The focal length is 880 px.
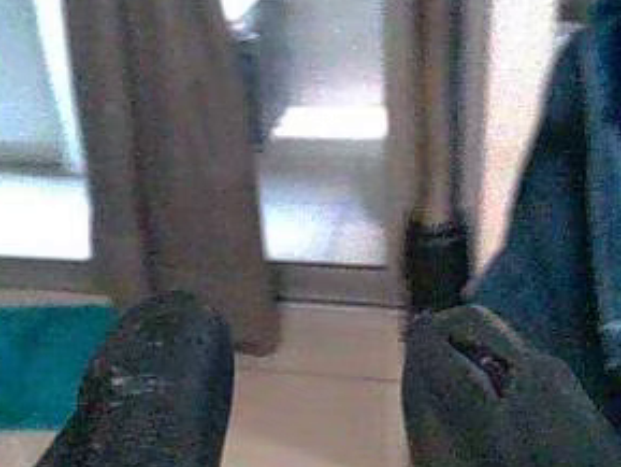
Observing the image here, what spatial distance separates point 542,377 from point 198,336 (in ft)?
0.10

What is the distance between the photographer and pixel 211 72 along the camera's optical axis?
3.678 feet

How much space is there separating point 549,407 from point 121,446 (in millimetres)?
36

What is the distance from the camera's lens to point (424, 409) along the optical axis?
0.09 metres

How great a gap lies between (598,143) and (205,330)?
336 mm

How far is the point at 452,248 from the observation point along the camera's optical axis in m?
0.37

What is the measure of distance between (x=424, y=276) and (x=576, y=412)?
0.978ft

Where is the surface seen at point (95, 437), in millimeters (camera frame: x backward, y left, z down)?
(-68, 17, 16)

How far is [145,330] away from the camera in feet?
0.27

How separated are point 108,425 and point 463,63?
0.29 metres

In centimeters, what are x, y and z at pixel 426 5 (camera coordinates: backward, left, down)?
(-32.8, -4.2, -8.3)

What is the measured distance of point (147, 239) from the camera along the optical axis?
1255mm

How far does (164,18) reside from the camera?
1.09 meters

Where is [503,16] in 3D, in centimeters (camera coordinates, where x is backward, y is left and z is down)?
(-84.3, -18.0, -20.3)

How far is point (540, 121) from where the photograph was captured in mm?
424

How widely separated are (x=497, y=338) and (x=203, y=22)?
3.473ft

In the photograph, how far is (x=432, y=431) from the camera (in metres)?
0.09

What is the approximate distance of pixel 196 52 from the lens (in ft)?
3.64
